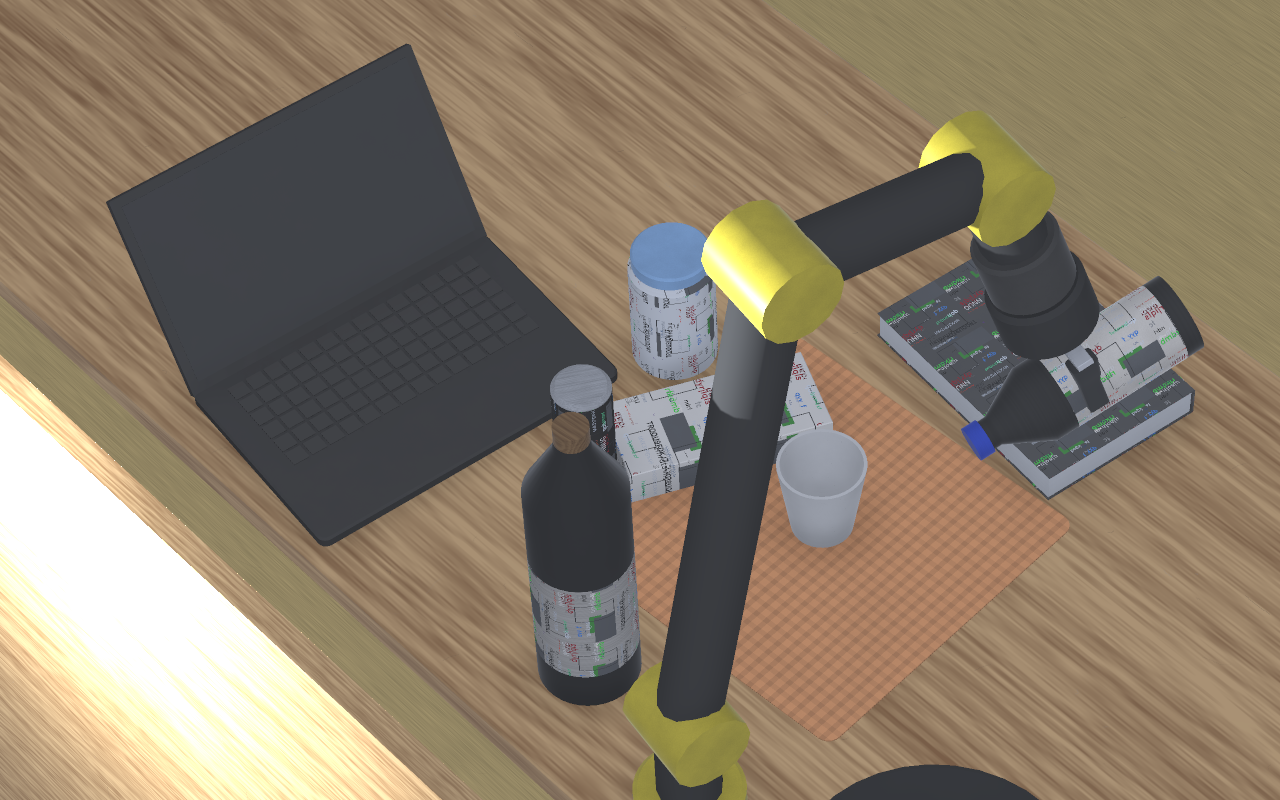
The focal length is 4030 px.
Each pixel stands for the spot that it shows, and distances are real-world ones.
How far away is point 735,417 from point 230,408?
0.777 m

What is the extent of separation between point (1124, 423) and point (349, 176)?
729 mm

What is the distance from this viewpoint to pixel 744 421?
9.653 feet

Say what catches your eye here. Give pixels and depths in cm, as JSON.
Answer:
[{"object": "jar", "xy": [671, 302], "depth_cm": 351.7}, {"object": "laptop", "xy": [346, 300], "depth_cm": 365.4}]

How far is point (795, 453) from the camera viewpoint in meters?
3.457

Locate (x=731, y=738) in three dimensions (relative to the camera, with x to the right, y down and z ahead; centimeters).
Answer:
(7.2, 26.8, 318.7)

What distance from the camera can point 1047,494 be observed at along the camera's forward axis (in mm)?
3496

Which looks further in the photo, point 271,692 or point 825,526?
point 825,526

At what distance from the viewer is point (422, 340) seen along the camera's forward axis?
11.908ft

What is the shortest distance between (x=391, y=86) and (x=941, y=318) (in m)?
0.538

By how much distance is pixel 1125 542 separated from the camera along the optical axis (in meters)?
3.464

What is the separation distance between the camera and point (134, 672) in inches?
121.77

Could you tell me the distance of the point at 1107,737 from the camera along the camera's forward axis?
333.2 cm

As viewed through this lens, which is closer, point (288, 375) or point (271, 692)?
point (271, 692)

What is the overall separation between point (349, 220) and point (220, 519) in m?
0.848

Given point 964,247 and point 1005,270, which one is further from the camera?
point 964,247

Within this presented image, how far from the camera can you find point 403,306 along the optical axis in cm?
365.6

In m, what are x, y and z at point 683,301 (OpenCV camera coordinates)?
(0.038, -0.086, 3.518)
